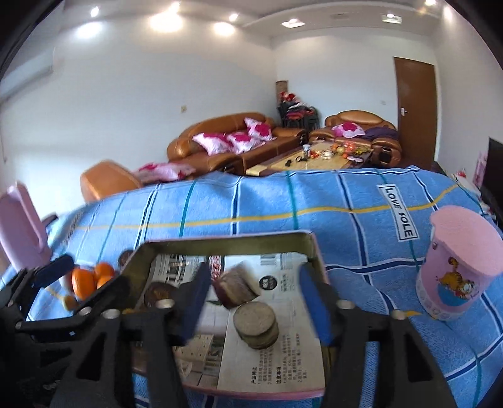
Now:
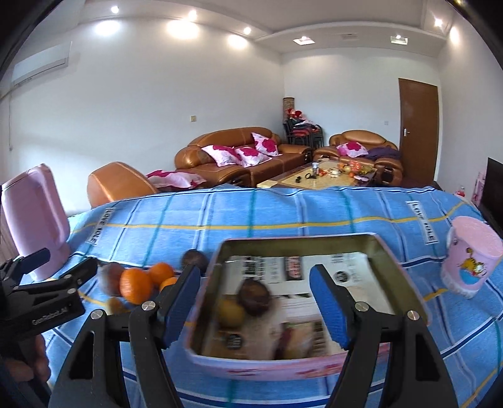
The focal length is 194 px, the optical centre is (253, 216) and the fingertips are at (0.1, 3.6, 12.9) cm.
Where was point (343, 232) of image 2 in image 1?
[281, 228]
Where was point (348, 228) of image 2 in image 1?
[290, 223]
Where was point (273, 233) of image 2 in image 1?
[204, 230]
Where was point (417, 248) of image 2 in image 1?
[384, 246]
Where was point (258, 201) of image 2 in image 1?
[194, 196]
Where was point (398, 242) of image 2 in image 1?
[356, 239]
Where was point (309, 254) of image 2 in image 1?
[235, 254]
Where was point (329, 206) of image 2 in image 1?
[270, 197]
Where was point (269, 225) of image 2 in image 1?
[201, 222]
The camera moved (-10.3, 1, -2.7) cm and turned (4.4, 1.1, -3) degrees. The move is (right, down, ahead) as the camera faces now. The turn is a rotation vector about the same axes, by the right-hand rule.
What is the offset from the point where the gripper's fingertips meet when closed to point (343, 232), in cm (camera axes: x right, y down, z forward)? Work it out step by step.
Same point in image 1: (281, 228)
Lens distortion: too large to triangulate
Depth by eye ~ 26.5 cm
Right of the camera ~ 13.3 cm
Down from the camera ~ 2.4 cm
Offset = (right, down, depth) - fingertips = (13.3, 2.4, 26.5) - (0.1, 3.6, 12.9) = (13.2, -1.2, 13.6) cm
Between the fingers? no
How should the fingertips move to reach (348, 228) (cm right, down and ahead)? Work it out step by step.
Same point in image 1: (290, 223)
Lens distortion: too large to triangulate
Depth by eye ~ 26.7 cm
Right of the camera ~ 14.4 cm
Down from the camera ~ 1.9 cm
Offset = (right, down, depth) - fingertips = (14.4, 1.9, 26.7) - (0.1, 3.6, 12.9) = (14.3, -1.7, 13.8) cm
Between the fingers? no
